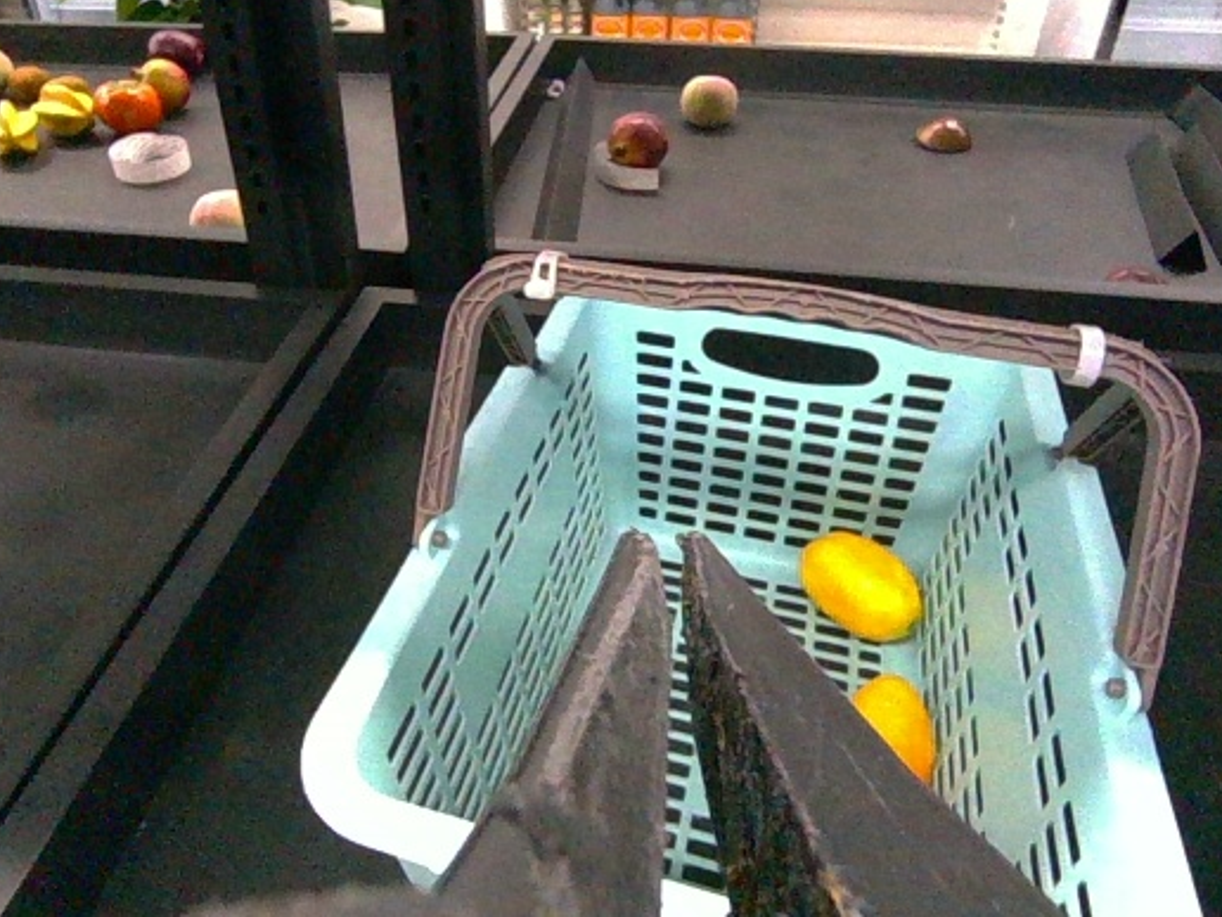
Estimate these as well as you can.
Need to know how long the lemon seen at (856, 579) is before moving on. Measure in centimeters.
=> Around 8 centimeters long.
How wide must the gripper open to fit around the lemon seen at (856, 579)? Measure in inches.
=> Somewhere near 2 inches.
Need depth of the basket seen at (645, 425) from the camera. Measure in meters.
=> That's 0.64 meters.
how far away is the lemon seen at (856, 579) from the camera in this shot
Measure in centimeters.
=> Depth: 59 centimeters.
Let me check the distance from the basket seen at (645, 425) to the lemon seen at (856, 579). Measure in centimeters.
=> Roughly 17 centimeters in a straight line.
